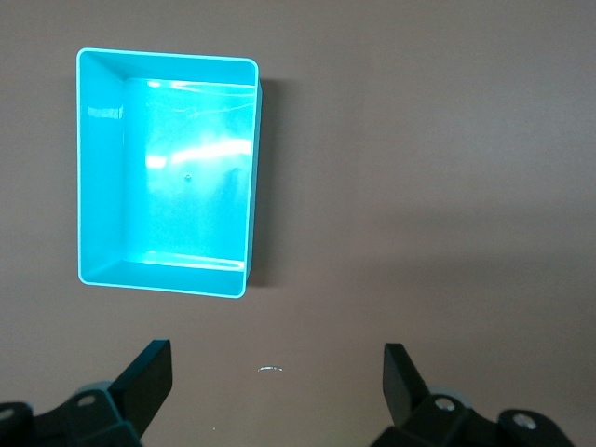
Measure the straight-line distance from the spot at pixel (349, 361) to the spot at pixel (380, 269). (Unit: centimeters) 17
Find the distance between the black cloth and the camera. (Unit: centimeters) No black cloth visible.
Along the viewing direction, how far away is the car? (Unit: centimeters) No car visible.
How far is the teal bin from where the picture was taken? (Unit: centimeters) 50
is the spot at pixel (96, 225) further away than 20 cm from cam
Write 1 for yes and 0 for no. 1
